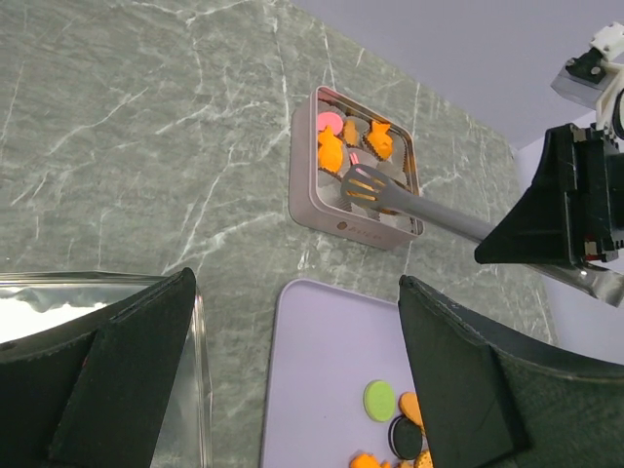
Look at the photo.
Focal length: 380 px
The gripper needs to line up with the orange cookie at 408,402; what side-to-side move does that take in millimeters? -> right by 122 millimetres
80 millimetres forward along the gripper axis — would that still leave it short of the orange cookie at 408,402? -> no
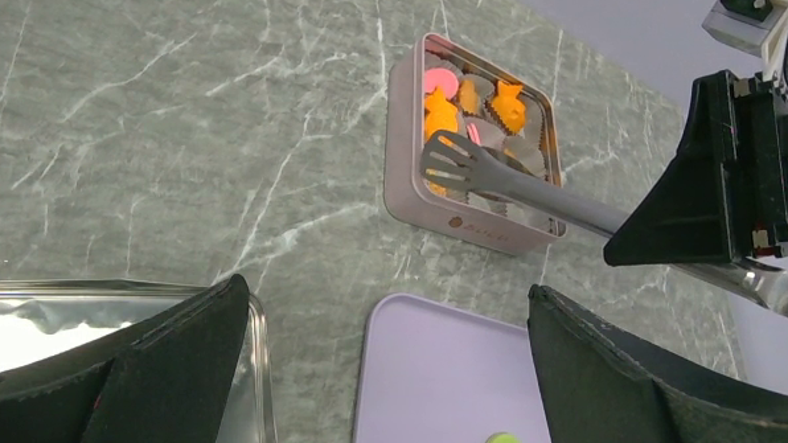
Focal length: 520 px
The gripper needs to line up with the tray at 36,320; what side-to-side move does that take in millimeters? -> left by 208 millimetres
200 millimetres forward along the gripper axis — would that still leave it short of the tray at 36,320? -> no
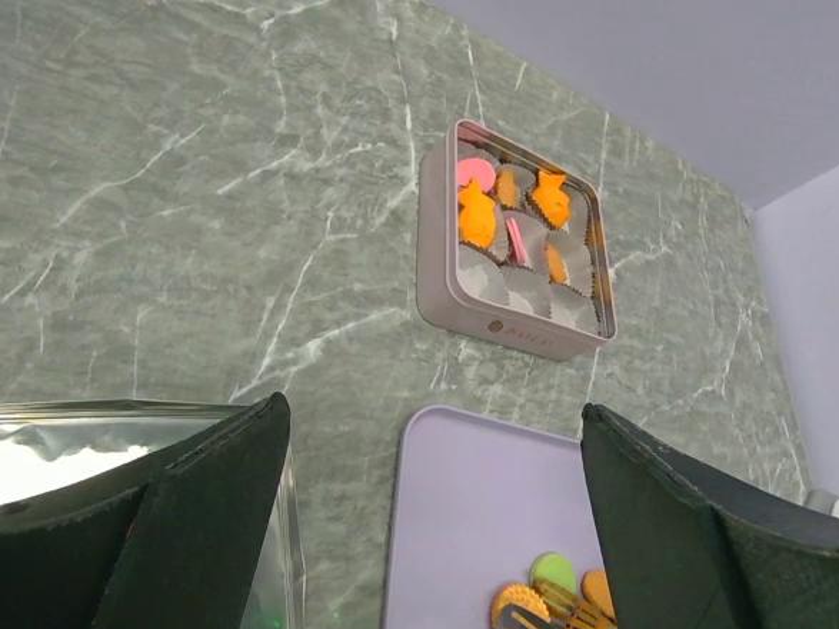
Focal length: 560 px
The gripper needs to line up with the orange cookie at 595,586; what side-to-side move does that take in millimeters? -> right by 120 millimetres
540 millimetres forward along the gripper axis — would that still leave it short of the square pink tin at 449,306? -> no
